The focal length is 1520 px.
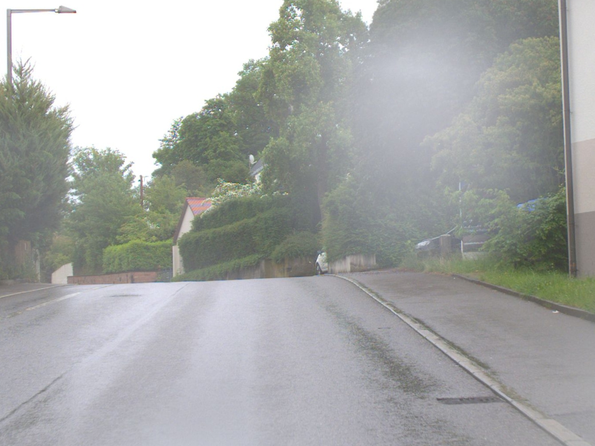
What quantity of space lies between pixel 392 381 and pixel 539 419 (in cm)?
292

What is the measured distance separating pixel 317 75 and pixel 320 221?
7.28 m

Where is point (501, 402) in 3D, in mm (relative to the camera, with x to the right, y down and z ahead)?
(1683, 1476, 12476)

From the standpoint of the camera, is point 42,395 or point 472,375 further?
point 472,375

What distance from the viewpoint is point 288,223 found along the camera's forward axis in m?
74.7

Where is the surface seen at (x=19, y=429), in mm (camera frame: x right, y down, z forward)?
(-2008, 1483, 10949)

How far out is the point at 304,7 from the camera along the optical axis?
77183 millimetres

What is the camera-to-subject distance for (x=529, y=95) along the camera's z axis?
34.1 m

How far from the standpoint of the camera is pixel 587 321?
19.3 meters

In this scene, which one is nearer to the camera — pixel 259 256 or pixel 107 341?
pixel 107 341

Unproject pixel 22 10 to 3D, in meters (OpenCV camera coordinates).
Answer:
(-8.09, -6.23, 44.76)

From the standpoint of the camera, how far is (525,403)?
1194 cm

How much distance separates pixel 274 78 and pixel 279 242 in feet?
27.5

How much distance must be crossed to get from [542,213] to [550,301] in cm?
735

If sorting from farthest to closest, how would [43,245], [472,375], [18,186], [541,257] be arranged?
[43,245], [18,186], [541,257], [472,375]

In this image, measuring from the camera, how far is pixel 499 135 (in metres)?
33.9

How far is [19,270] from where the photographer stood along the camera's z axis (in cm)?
4187

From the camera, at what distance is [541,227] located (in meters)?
30.1

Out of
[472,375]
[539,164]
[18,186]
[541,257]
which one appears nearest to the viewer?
[472,375]

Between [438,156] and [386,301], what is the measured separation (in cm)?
1382

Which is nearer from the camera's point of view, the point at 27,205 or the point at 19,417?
the point at 19,417

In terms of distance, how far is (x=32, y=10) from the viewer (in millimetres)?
44788

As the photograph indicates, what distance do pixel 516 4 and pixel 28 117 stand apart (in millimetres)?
13472
